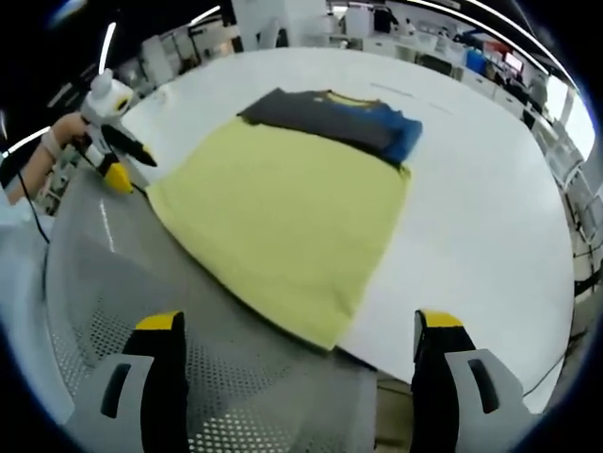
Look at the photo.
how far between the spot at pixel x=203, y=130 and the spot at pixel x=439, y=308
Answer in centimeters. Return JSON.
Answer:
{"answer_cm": 51.4}
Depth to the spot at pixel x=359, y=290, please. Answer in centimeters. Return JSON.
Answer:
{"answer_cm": 17.2}
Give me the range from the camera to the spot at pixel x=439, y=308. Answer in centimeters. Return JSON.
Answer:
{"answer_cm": 14.9}
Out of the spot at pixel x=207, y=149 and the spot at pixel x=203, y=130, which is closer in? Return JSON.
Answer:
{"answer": "spot at pixel x=207, y=149"}
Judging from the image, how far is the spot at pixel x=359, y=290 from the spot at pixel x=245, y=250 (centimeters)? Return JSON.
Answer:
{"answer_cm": 12.3}
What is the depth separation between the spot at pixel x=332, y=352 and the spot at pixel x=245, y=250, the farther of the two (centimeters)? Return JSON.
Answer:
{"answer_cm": 5.8}
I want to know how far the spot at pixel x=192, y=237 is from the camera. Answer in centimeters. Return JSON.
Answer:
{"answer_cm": 22.7}
